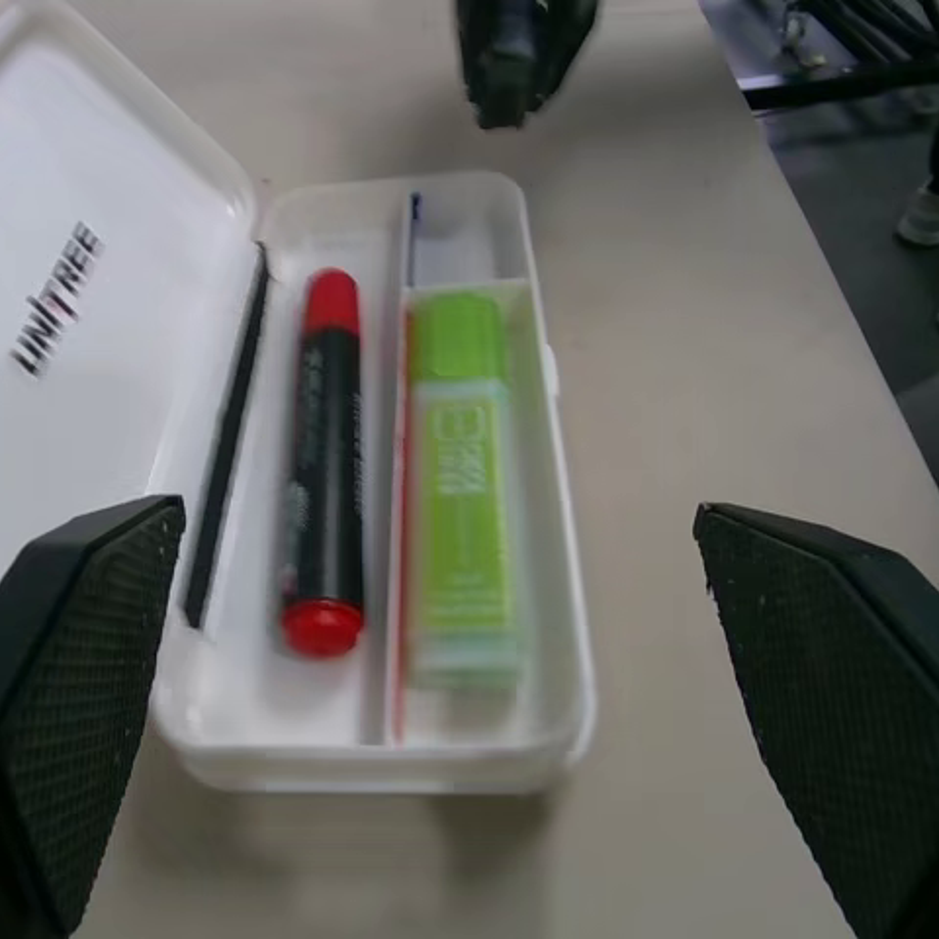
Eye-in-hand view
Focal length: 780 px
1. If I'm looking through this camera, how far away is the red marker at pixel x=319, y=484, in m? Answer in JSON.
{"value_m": 0.182}
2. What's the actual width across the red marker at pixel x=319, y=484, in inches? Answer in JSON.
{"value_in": 0.7}
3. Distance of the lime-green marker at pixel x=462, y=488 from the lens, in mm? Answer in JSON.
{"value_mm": 177}
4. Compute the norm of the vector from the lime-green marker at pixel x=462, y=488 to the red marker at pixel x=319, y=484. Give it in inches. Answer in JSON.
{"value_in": 1.3}
